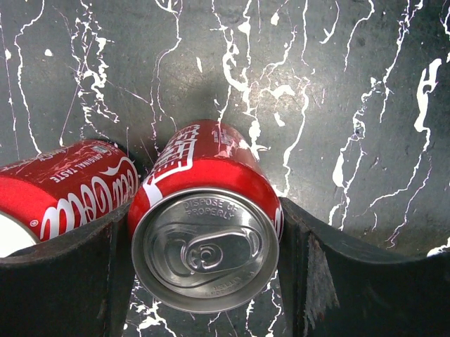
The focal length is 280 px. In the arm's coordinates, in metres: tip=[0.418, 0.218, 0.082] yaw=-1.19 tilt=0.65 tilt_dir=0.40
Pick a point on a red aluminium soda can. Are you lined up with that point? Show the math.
Red aluminium soda can: at (53, 192)
Where the gripper would land, going straight down: (210, 202)
Offset right in the picture ~ -0.062 m
Offset up in the picture ~ 0.016 m
Picture right, in the arm's axes = (cos(yaw), sin(yaw)) = (cos(-1.19), sin(-1.19)) = (0.372, -0.928)
Picture up, in the arm's axes = (-sin(yaw), cos(yaw)) = (0.928, 0.372)
Move = offset right * picture right + offset up * picture up = -0.062 * (0.372, -0.928) + 0.016 * (0.928, 0.372) = (-0.008, 0.063) m
New position = tip + move = (0.418, 0.218) + (-0.008, 0.063) = (0.410, 0.281) m
Distance to move = sqrt((-0.008)**2 + 0.063**2) = 0.064 m
Lined up (within 0.02 m)? 0.064 >= 0.02, so no
